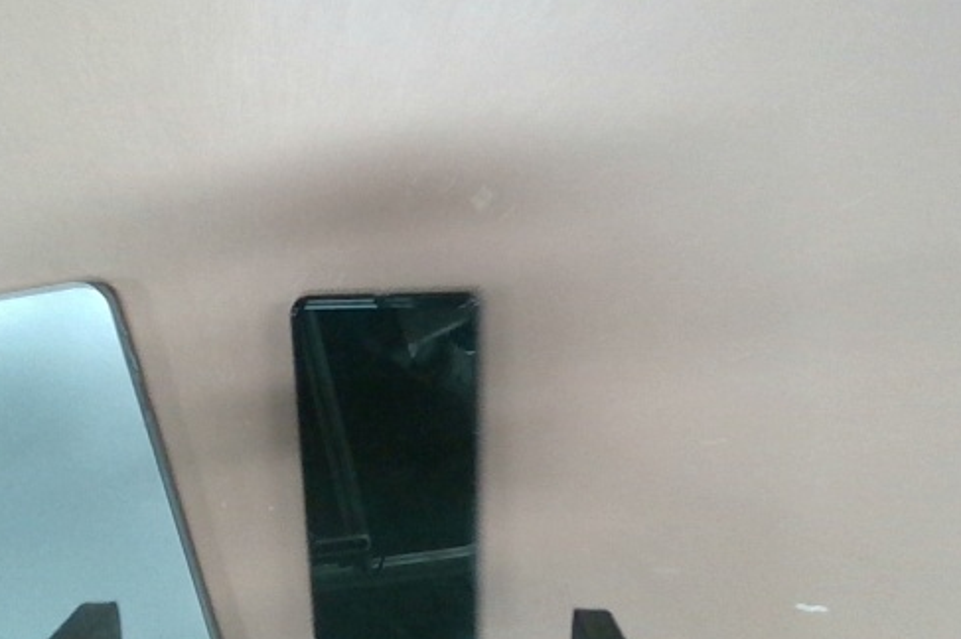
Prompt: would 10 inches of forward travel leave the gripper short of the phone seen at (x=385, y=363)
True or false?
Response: false

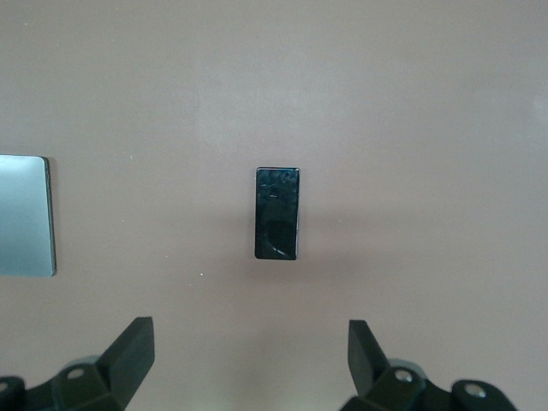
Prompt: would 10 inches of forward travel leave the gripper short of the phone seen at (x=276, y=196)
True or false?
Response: true

